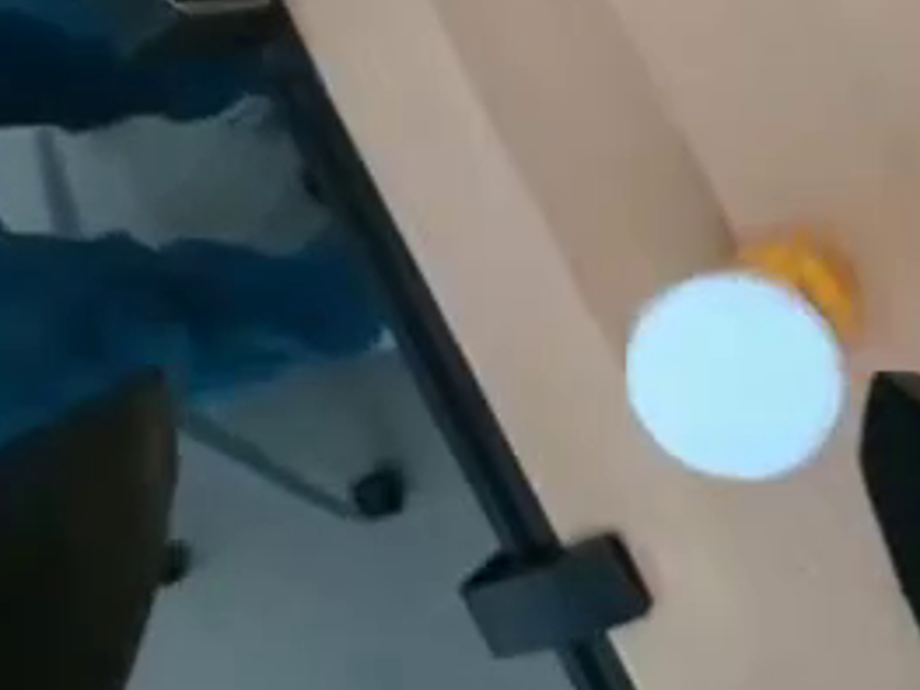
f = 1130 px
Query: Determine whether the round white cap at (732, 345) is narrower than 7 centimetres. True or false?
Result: True.
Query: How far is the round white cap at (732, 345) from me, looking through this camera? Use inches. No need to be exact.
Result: It's about 9 inches away.
